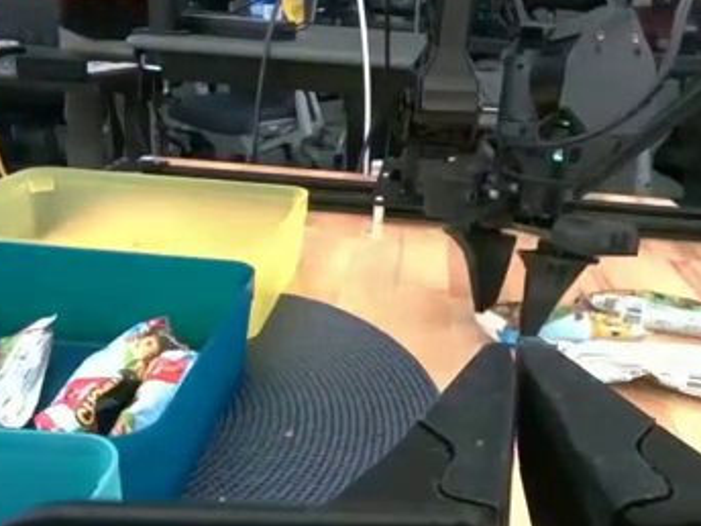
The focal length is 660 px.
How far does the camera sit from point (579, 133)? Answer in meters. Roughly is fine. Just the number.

0.40

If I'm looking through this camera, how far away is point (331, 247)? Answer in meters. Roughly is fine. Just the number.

0.66

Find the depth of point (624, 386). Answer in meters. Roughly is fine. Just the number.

0.43

